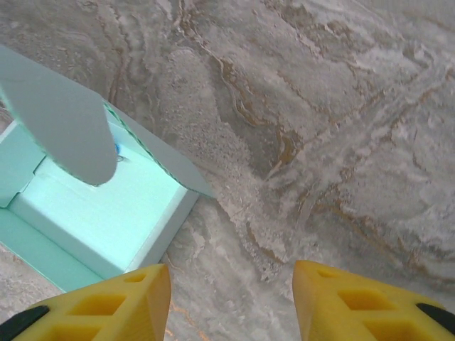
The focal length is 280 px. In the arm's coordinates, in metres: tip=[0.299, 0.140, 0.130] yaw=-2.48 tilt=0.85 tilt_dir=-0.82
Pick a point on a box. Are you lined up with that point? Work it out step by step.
Box: at (92, 213)
Where the gripper would land if lowered straight down: (248, 282)
Error right in the picture ≈ -0.125 m
Error up in the picture ≈ 0.056 m
Picture right, in the arm's axes = (cos(yaw), sin(yaw)) = (cos(-2.48), sin(-2.48)) = (-0.789, -0.614)
Picture up, in the arm's axes = (-sin(yaw), cos(yaw)) = (0.614, -0.789)
Move = error right × picture right + error up × picture up = -0.125 × (-0.789, -0.614) + 0.056 × (0.614, -0.789) = (0.133, 0.033) m
New position = tip + move = (0.299, 0.140) + (0.133, 0.033) = (0.432, 0.173) m
Length of the move = √(0.133² + 0.033²) = 0.137 m
Lined up (within 0.02 m)? 0.137 ≥ 0.02, so no
